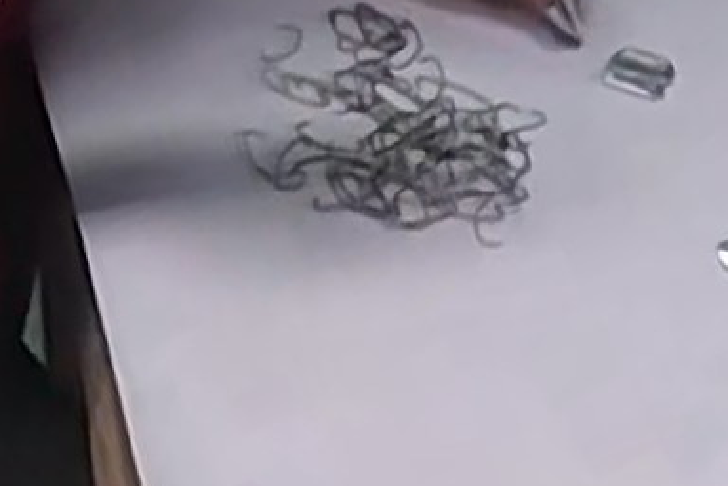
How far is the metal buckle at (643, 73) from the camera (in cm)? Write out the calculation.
Opposite edges: (606, 61), (672, 82)
Actual span ≈ 3.4 cm
Span in the image = sqrt((672 - 606)^2 + (82 - 61)^2) = 69 px
Focal length ≈ 1510 px
Distance from the camera = focal length * actual span / span in the image = 1510 * 3.4 / 69 = 74.4 cm
